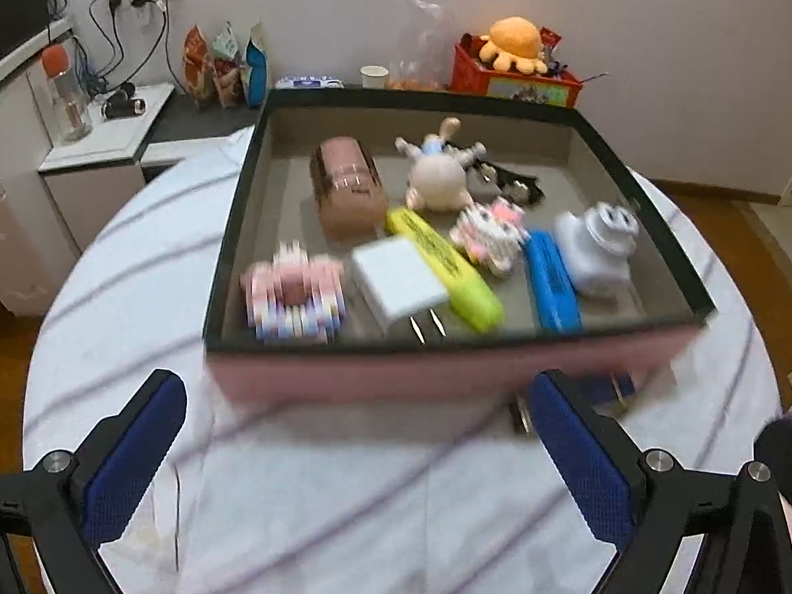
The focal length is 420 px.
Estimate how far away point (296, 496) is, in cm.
16.8
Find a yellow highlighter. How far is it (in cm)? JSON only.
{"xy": [447, 269], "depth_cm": 24.4}
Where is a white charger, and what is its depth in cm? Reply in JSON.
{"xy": [398, 281], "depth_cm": 22.8}
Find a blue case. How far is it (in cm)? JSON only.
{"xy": [549, 277], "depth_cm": 24.4}
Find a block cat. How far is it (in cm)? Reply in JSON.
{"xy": [489, 230], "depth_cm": 25.1}
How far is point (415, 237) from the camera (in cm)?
26.5
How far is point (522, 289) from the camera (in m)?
0.254
